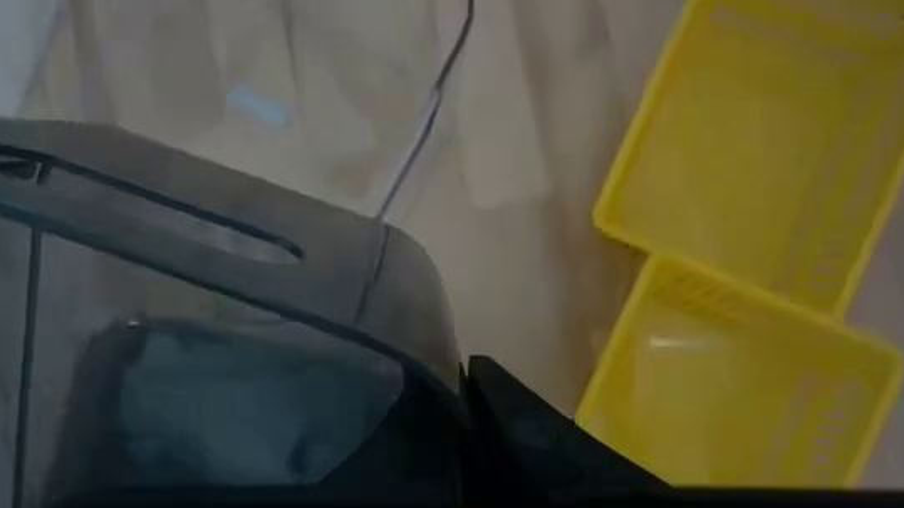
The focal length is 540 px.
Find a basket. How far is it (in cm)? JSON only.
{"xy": [740, 398], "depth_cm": 28.5}
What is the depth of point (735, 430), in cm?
28.4
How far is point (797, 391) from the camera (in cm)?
27.4
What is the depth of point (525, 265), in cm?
30.1
